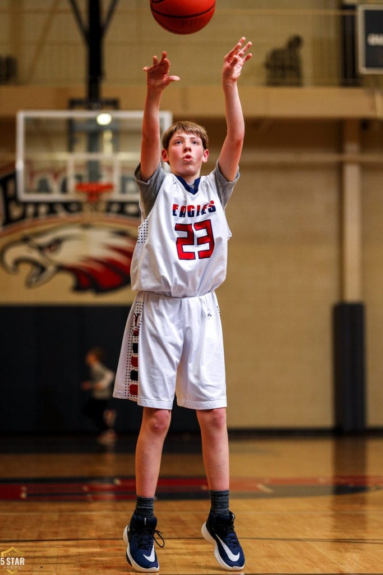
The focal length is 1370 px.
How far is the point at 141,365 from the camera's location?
5.48 meters

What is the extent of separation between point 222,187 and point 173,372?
2.84 feet

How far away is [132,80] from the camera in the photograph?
67.3 ft

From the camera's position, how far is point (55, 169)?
1824cm

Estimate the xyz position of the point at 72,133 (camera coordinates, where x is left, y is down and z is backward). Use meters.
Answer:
(1.55, -1.99, -17.75)

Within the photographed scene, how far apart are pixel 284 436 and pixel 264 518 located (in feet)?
46.8

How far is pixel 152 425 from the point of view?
548 centimetres

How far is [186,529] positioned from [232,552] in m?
1.54

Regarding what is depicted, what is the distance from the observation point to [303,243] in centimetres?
2216

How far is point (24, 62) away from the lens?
20.6 m

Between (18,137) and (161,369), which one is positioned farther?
(18,137)

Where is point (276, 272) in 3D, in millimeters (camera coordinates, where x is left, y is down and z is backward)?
(-1364, -248, -22078)

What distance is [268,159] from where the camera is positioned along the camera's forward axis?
2209 centimetres

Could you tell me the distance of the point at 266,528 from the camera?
677 cm

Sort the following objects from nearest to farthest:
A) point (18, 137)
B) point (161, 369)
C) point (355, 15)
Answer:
1. point (161, 369)
2. point (18, 137)
3. point (355, 15)

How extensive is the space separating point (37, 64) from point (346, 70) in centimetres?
474

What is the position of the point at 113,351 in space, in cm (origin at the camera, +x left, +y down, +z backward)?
(120, 99, -2107)

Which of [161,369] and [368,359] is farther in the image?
[368,359]

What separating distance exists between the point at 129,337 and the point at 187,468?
24.7 ft

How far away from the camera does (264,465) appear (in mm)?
13704

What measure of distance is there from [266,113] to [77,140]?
3.55 m

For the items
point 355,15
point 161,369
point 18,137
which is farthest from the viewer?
point 355,15

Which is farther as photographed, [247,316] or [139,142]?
[247,316]
